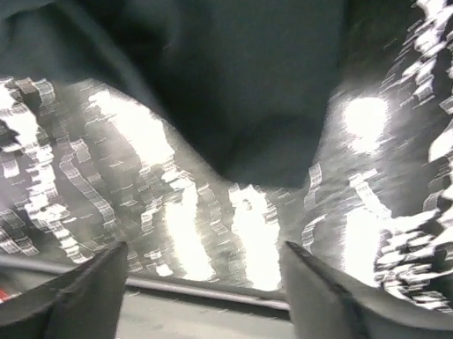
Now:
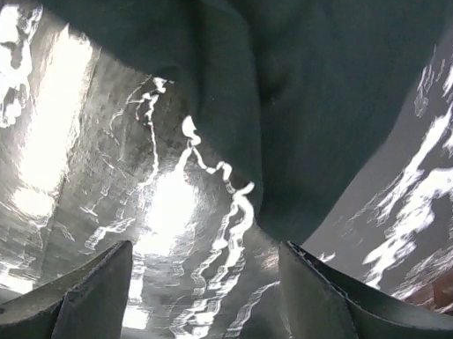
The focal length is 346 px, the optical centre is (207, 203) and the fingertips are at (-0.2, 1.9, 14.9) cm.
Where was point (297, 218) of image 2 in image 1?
[280, 155]
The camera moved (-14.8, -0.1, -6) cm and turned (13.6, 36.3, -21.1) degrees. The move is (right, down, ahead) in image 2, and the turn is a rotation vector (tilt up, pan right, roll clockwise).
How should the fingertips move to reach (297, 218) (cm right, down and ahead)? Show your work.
Same point in image 1: (280, 155)
Lens distortion: small
With the camera's turn undone = (280, 155) rotated by (-13.6, -36.3, 21.1) degrees = (52, 226)
Disparity in x = 52 - 297 = -245 px
Pixels from centre = 52 - 207 = -155 px
Depth = (focal length * move right - pixels from centre * move ahead) / disparity = (346 * (-14.8) - (-155) * (-6)) / (-245) = (-5120.8 - 930) / (-245) = -6050.8 / (-245) = 24.7 cm
Right of the camera = (x - centre x) * depth / focal length = (297 - 207) * 24.7 / 346 = 6.4 cm
Down from the camera = (y - centre y) * depth / focal length = (218 - 203) * 24.7 / 346 = 1.1 cm
From the fingertips = (right, down, depth) - fingertips = (6.4, 1.1, 24.7) - (-0.2, 1.9, 14.9) = (6.6, -0.8, 9.8) cm
Would the fingertips close on that exact spot? no
